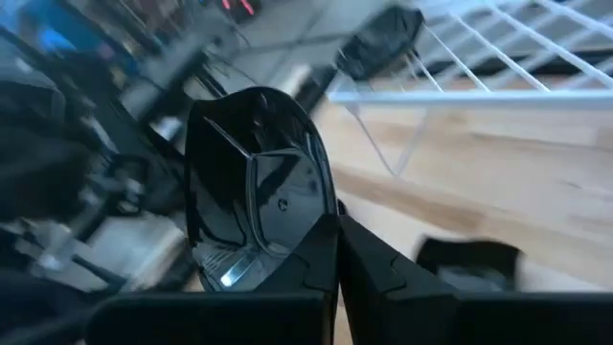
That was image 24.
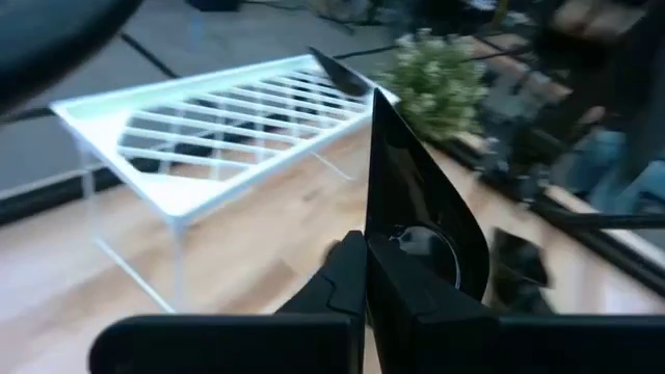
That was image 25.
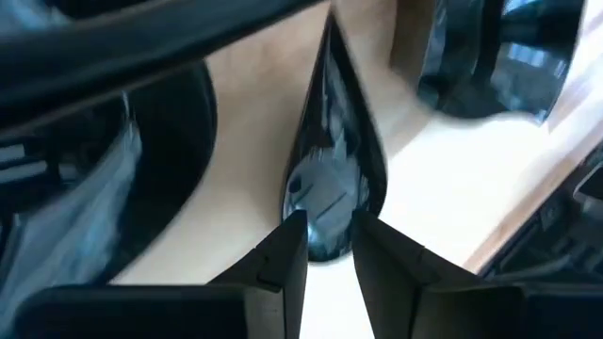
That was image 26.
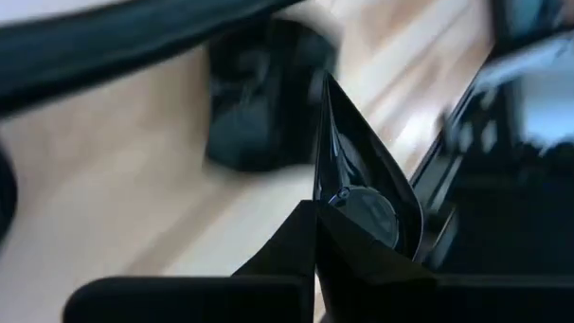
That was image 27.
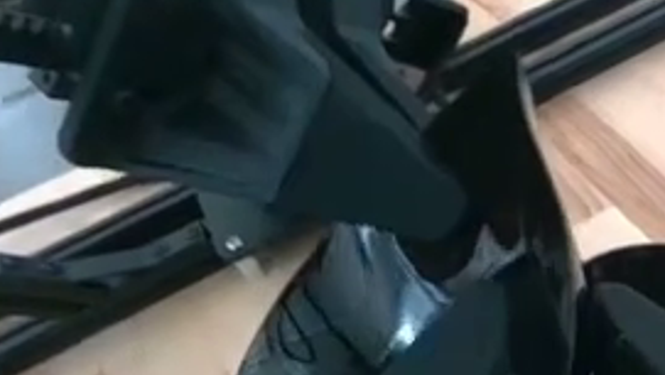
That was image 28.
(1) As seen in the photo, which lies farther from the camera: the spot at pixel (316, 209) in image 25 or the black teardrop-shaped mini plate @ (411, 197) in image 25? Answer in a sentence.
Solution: The spot at pixel (316, 209) in image 25 is deeper.
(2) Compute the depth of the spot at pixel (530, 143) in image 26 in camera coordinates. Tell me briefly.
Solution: Approximately 20 cm.
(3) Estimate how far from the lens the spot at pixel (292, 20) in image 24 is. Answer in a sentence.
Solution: The camera is 339 cm from the spot at pixel (292, 20) in image 24.
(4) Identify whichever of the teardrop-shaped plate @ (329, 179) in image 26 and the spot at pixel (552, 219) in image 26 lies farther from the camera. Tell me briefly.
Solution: The spot at pixel (552, 219) in image 26.
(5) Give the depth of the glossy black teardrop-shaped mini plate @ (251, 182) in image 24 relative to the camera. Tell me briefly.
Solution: About 14 cm from the camera.
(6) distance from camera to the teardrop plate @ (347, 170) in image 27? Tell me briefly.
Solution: Somewhere near 13 cm.
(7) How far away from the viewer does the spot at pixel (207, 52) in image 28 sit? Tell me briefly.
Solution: Somewhere near 16 cm.
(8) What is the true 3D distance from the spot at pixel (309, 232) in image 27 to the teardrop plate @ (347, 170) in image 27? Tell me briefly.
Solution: Straight line: 5 cm.
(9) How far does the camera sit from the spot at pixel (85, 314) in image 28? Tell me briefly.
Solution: About 47 cm from the camera.
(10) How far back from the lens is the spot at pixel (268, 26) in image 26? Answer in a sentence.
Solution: It's about 10 cm away.
